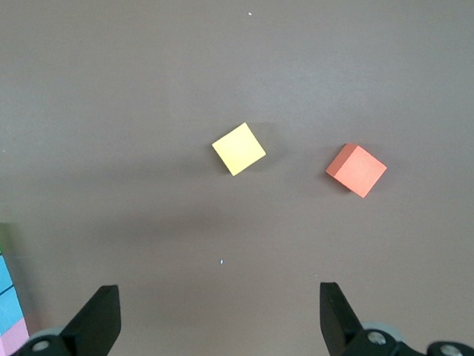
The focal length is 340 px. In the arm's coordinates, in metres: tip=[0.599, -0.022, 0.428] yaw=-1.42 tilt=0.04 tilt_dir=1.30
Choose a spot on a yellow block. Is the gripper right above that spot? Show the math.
Yellow block: pixel (239, 148)
Spot straight below the gripper: (242, 174)
Offset right in the picture ~ -0.002 m
Offset up in the picture ~ 0.048 m
Picture right, in the arm's axes = (cos(yaw), sin(yaw)) = (cos(-1.42), sin(-1.42)) = (0.150, -0.989)
Picture up, in the arm's axes = (-sin(yaw), cos(yaw)) = (0.989, 0.150)
Move = offset right * picture right + offset up * picture up = -0.002 * (0.150, -0.989) + 0.048 * (0.989, 0.150) = (0.047, 0.009) m
New position = tip + move = (0.599, -0.022) + (0.047, 0.009) = (0.646, -0.013) m
Distance to move = sqrt(0.047**2 + 0.009**2) = 0.048 m
Lined up (within 0.02 m)? 0.048 >= 0.02, so no
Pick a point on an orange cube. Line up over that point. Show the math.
Orange cube: pixel (355, 168)
Spot straight below the gripper: (242, 174)
Offset right in the picture ~ 0.180 m
Offset up in the picture ~ 0.015 m
Picture right, in the arm's axes = (cos(yaw), sin(yaw)) = (cos(-1.42), sin(-1.42)) = (0.150, -0.989)
Picture up, in the arm's axes = (-sin(yaw), cos(yaw)) = (0.989, 0.150)
Move = offset right * picture right + offset up * picture up = 0.180 * (0.150, -0.989) + 0.015 * (0.989, 0.150) = (0.042, -0.176) m
New position = tip + move = (0.599, -0.022) + (0.042, -0.176) = (0.641, -0.198) m
Distance to move = sqrt(0.042**2 + (-0.176)**2) = 0.181 m
Lined up before moving (within 0.02 m)? 0.181 >= 0.02, so no
